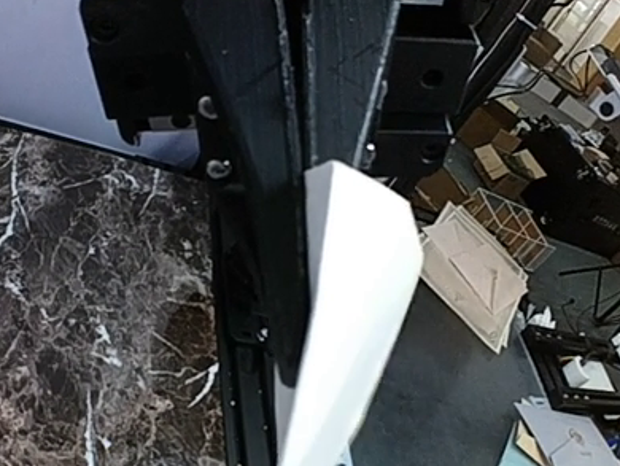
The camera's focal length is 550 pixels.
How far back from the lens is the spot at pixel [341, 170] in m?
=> 0.09 m
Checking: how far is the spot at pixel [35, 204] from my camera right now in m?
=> 0.51 m
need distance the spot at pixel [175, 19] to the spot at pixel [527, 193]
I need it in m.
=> 3.66 m
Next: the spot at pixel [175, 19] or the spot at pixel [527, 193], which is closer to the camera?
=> the spot at pixel [175, 19]
